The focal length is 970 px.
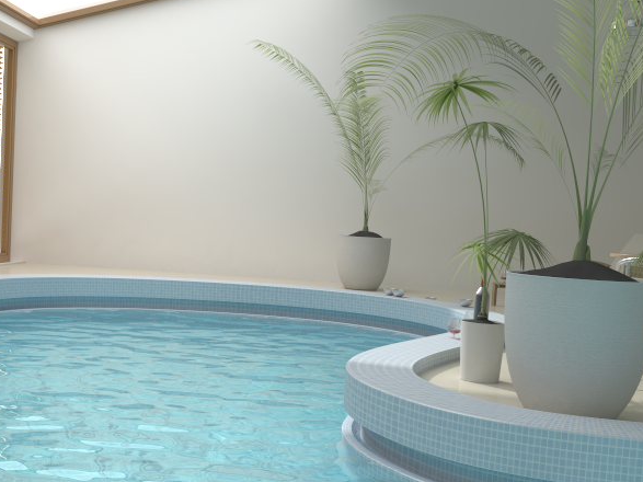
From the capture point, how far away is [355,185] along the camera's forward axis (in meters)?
12.9

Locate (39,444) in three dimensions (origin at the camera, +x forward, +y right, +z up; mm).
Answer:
(4312, -1285, -928)

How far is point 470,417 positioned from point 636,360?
2.82 ft

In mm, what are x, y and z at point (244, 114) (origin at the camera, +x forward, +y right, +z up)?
(12938, -1021, 1675)

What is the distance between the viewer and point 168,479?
154 inches

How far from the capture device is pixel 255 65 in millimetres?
12913

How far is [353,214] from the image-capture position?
1289cm

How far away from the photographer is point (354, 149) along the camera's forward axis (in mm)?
12876

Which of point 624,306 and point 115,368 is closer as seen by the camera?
point 624,306

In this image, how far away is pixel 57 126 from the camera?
42.9 feet

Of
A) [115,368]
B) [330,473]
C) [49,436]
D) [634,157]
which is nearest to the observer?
[330,473]

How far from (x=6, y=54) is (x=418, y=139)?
570 cm

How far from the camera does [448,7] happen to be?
12.8 meters

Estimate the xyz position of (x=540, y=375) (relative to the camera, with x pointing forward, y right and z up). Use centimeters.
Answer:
(435, 96, -59)

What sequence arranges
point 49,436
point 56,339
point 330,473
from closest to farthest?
1. point 330,473
2. point 49,436
3. point 56,339

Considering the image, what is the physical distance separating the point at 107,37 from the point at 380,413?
9788mm

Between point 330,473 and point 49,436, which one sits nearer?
point 330,473

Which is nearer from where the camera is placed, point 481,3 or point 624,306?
point 624,306

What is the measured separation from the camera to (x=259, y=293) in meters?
10.6

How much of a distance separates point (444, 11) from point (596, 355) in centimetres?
919

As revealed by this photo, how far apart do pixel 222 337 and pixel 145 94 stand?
5.52 metres

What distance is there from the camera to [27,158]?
13099mm

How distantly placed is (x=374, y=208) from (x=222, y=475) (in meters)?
9.03
